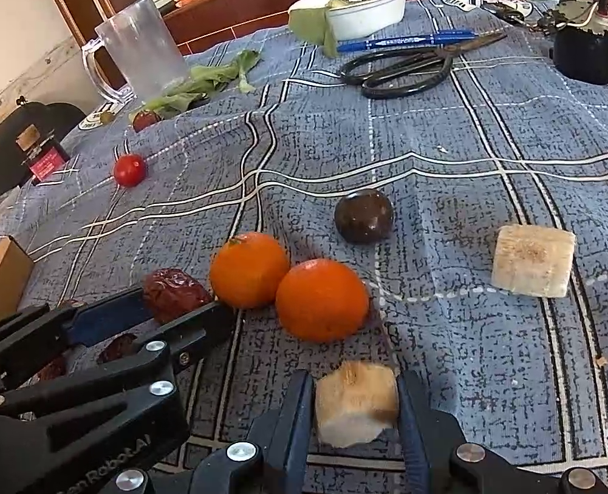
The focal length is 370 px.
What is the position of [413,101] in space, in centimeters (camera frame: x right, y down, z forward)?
(7.7, -10.8, 25.0)

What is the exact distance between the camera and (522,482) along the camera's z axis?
0.06 metres

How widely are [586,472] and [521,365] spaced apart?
0.06 meters

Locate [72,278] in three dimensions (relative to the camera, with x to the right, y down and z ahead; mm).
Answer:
(-181, 19, 249)

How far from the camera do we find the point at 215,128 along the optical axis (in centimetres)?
26.9

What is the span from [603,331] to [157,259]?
23.3 centimetres

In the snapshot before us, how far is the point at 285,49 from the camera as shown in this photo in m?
0.43

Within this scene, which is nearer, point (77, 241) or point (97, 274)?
point (97, 274)

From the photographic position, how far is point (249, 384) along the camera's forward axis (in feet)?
0.47

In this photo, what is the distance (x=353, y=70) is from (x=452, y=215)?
0.21m

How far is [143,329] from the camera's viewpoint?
0.19m

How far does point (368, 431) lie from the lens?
0.10 m

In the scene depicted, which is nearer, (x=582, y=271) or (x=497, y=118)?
(x=582, y=271)

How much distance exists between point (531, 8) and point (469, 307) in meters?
0.45

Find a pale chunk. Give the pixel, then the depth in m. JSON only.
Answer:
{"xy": [356, 403], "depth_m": 0.099}

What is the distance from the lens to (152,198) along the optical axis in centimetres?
27.4

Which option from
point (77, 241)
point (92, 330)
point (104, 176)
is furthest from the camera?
point (104, 176)

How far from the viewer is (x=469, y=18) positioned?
12.98 inches
